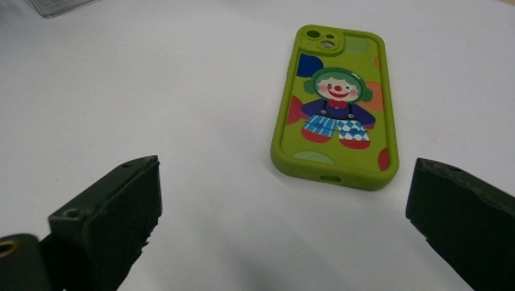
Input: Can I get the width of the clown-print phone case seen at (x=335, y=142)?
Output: About 7.4cm.
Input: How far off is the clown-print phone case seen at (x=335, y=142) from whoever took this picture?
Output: About 16.4cm.
